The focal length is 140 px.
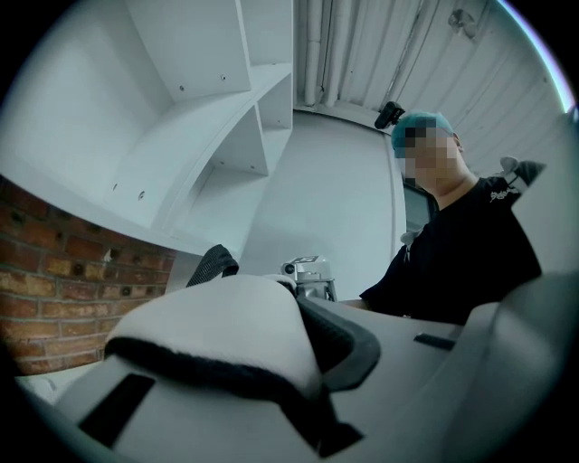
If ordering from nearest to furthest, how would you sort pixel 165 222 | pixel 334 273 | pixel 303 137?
pixel 165 222 → pixel 334 273 → pixel 303 137

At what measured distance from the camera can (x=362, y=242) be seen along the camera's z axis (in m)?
0.753

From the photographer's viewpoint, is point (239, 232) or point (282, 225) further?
point (282, 225)

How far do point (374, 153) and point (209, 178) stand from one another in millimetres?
1281

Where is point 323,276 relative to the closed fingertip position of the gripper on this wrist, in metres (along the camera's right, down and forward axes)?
(0.050, 0.025, 0.113)

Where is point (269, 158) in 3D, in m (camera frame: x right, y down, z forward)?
(-0.081, -0.285, 0.502)

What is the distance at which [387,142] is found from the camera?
41.08 inches

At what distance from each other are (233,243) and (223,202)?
0.156 metres

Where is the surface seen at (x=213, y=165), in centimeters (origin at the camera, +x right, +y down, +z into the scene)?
(-30.7, -26.3, 47.6)

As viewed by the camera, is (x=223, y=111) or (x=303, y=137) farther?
(x=303, y=137)

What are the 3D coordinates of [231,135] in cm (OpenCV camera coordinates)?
(-16.5, -27.0, 32.3)

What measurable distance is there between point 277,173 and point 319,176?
29.5 centimetres

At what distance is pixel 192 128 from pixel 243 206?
28.5 centimetres

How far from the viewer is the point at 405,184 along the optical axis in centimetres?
137.3

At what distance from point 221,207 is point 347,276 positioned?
69.4 cm

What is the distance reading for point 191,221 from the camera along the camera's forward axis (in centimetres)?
42.1

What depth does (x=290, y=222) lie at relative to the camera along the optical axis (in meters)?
0.792

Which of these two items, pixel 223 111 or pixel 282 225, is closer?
pixel 223 111

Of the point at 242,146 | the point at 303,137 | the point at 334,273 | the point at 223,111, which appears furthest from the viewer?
the point at 303,137

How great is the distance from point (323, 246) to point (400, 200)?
2.309ft

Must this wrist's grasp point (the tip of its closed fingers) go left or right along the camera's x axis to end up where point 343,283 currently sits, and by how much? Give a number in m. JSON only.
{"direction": "right", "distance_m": 0.282}

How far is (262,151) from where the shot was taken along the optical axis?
1.199ft

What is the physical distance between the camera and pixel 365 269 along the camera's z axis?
70.4 centimetres

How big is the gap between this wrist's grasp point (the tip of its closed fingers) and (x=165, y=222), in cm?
17.7

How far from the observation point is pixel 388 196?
2.815 ft

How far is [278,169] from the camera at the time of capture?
3.004ft

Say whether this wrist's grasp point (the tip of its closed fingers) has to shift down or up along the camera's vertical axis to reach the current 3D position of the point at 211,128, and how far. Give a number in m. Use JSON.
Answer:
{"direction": "up", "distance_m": 0.215}
